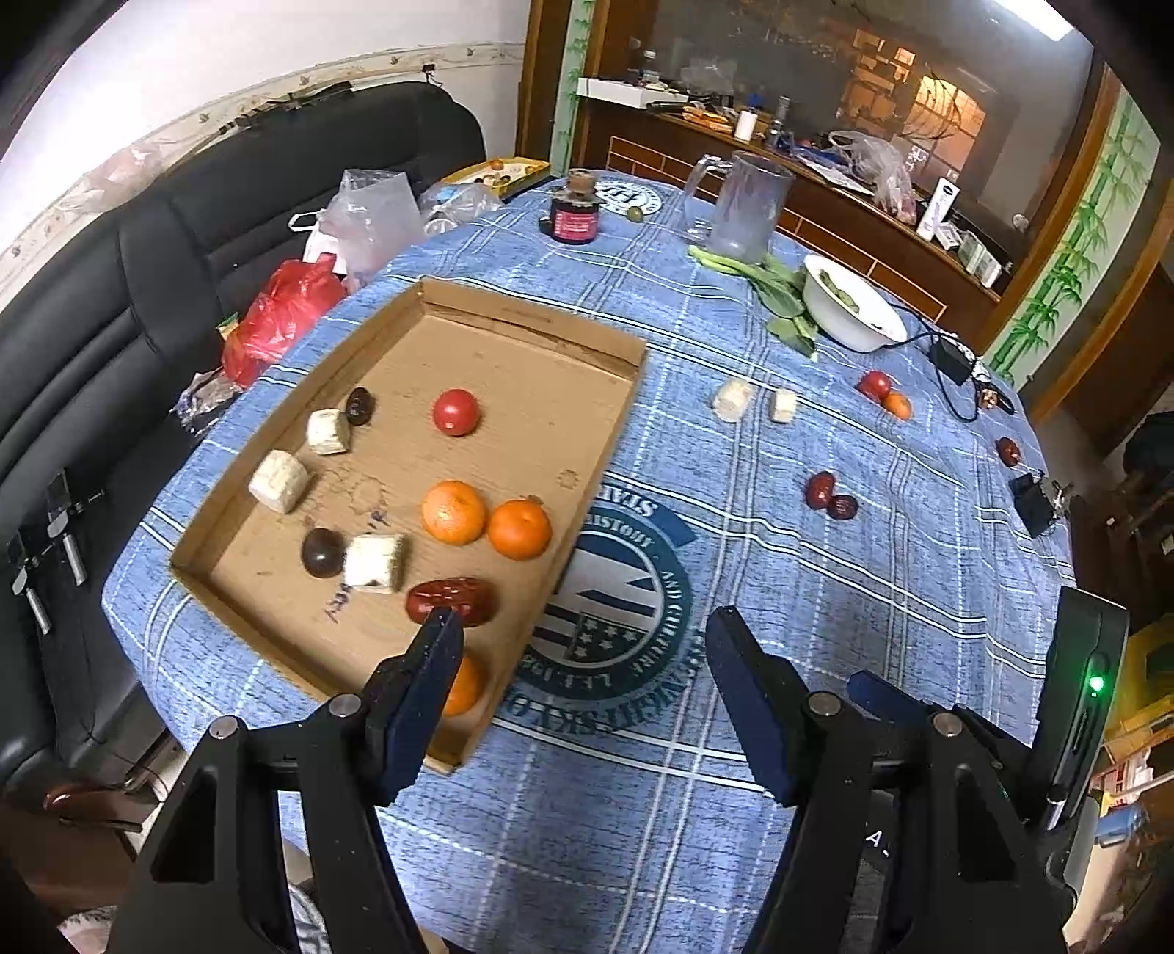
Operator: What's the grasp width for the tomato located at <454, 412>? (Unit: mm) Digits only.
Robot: 31
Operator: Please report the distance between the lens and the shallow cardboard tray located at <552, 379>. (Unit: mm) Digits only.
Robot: 335
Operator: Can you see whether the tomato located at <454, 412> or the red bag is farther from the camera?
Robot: red bag
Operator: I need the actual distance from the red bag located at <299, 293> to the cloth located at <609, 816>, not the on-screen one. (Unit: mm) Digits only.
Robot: 793
